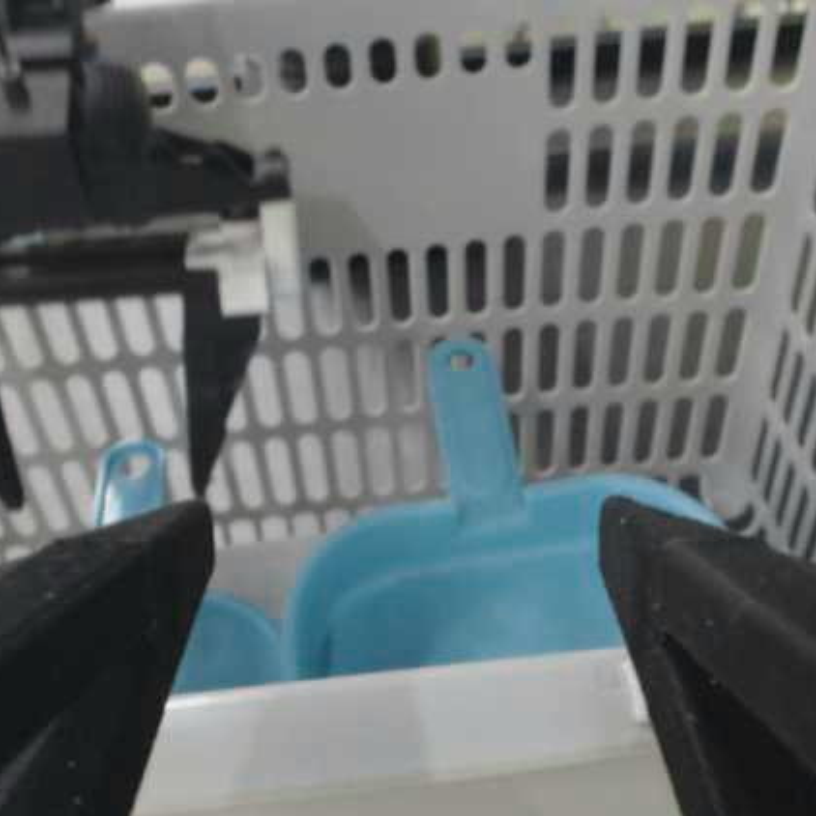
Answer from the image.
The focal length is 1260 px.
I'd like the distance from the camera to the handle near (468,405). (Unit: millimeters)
438
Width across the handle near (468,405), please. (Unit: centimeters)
2.4
